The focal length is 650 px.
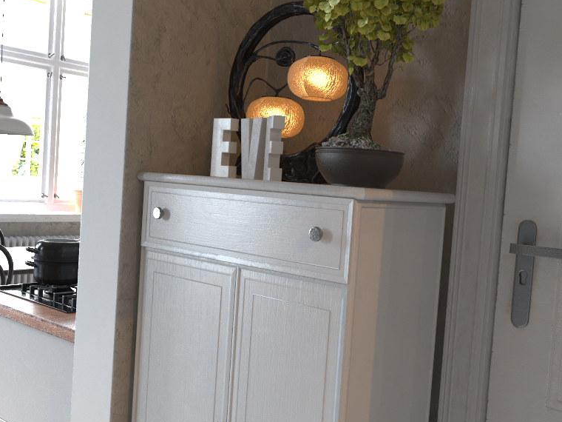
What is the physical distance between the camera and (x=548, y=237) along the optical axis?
4.38 feet

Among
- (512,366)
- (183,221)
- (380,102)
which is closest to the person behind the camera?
(512,366)

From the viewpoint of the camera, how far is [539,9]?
1.35m

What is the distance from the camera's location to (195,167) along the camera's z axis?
1736mm

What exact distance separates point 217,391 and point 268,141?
0.55m

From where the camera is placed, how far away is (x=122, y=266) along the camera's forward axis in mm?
1592

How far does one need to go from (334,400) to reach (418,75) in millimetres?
803

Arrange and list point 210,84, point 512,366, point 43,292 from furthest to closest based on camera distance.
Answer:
point 43,292 → point 210,84 → point 512,366

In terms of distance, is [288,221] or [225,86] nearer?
[288,221]

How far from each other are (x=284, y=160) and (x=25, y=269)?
247 centimetres

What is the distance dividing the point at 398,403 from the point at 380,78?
791mm

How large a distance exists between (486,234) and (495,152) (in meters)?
0.18

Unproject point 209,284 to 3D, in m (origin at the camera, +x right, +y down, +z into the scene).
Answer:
(-0.16, 0.16, 1.44)

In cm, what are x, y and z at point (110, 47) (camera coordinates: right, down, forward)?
(-41, -40, 162)

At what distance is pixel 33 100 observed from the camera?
359 inches

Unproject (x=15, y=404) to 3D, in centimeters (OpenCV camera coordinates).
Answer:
(-80, 58, 202)

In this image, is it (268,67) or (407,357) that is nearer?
(407,357)

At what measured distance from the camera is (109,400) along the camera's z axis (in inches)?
63.3

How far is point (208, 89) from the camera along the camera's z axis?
175 centimetres

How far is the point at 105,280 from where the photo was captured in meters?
1.62

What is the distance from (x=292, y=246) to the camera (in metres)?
1.28

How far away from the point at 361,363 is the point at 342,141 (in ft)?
1.46

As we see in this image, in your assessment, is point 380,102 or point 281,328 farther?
point 380,102
